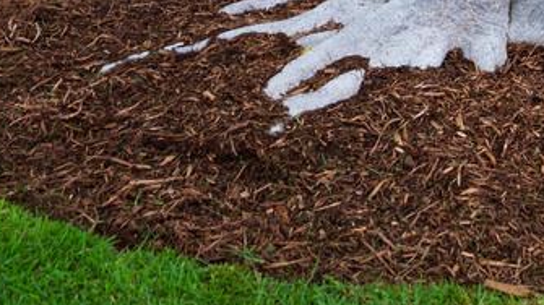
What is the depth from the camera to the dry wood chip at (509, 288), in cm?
268.0
